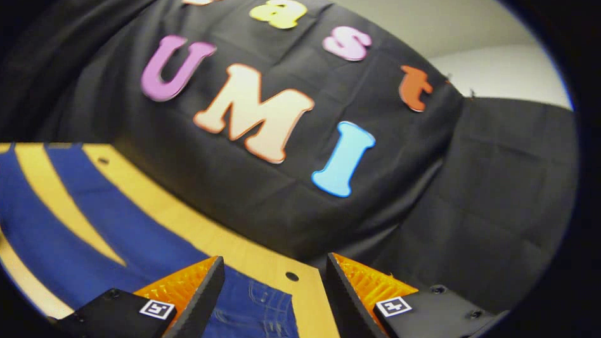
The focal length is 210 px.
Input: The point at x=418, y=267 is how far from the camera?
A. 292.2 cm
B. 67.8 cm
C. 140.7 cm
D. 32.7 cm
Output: B. 67.8 cm
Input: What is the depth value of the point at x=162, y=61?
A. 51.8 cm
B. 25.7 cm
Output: A. 51.8 cm
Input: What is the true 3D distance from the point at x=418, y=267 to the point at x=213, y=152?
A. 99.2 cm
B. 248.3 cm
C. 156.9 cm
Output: A. 99.2 cm
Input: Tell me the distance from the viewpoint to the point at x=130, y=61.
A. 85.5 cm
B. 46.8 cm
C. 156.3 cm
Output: B. 46.8 cm
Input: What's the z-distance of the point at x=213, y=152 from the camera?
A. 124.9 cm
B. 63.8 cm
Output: B. 63.8 cm
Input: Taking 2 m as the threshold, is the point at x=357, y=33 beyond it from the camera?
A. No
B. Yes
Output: A. No
